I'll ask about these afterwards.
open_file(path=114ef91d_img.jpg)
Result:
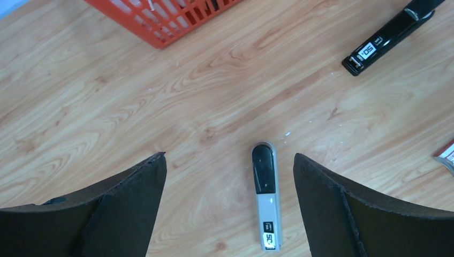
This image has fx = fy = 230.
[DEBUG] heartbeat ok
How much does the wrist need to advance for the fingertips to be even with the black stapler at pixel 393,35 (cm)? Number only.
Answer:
21.1
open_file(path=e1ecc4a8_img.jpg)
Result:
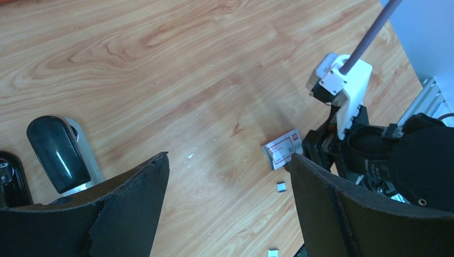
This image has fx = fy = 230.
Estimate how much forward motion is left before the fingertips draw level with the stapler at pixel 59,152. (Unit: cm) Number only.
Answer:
2.1
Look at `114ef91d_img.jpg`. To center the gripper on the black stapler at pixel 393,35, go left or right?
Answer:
right
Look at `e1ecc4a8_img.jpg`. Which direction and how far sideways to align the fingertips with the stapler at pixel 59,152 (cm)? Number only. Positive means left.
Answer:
13.7
